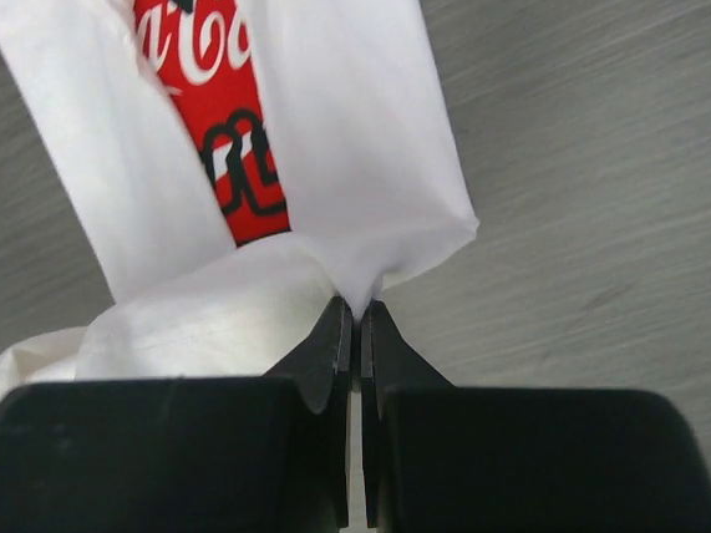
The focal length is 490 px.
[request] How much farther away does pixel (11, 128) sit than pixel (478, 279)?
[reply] 5.1 centimeters.
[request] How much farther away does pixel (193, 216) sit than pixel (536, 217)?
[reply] 5.3 centimeters.
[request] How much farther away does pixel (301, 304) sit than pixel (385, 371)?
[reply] 9.0 centimeters.
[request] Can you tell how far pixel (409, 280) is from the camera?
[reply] 31.2 centimeters.
